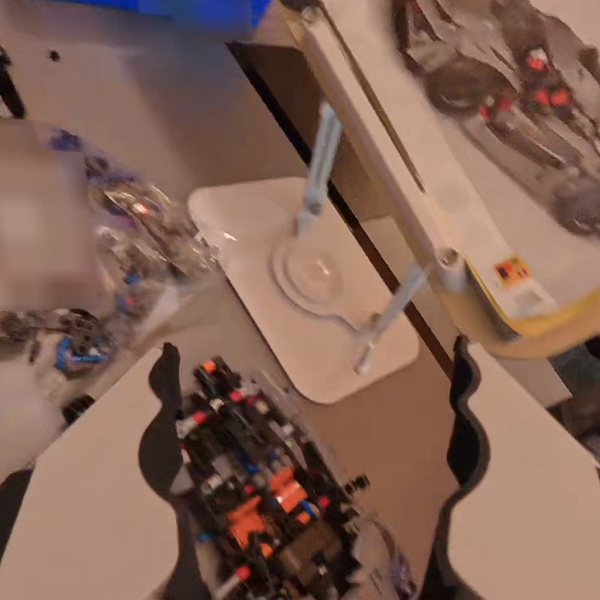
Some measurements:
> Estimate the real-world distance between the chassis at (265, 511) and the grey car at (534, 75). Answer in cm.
31.9 cm
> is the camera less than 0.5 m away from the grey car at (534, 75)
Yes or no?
Yes
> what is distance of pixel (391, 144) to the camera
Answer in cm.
34.6 cm
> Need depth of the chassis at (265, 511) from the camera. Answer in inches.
13.1 in
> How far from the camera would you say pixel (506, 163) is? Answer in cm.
32.8 cm
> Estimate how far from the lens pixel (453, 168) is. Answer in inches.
13.2 in
